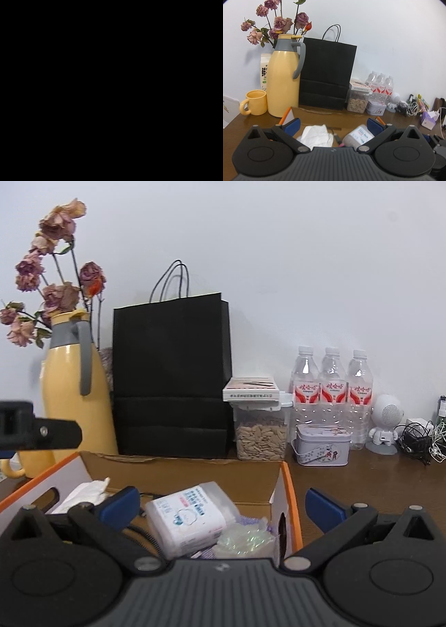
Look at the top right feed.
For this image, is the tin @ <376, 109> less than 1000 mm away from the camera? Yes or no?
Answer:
yes
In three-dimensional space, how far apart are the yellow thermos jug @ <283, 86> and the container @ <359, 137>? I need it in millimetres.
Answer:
289
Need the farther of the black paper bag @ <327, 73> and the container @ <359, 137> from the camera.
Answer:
black paper bag
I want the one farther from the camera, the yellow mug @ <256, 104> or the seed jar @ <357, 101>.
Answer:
seed jar
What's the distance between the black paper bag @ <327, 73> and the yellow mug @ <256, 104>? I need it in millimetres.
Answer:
341
